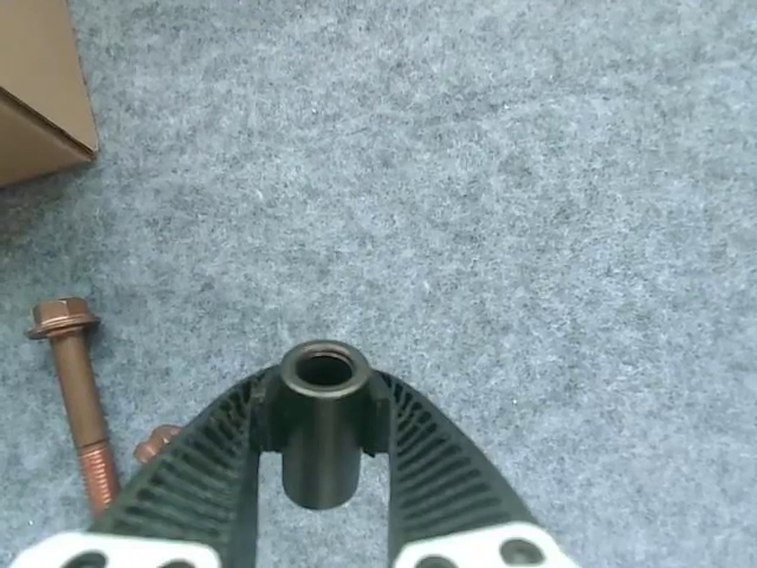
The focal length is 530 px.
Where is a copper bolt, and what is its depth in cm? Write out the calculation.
Location: (62, 320)
Edge pixels: (53, 301), (116, 473)
Apparent size = sqrt((116 - 53)**2 + (473 - 301)**2) = 183 px
Real size ~ 5.7 cm
Distance = focal length * real size / apparent size = 530 * 5.7 / 183 = 16.5 cm
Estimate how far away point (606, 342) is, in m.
0.165
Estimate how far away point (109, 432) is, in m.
0.170
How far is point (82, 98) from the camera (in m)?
0.185
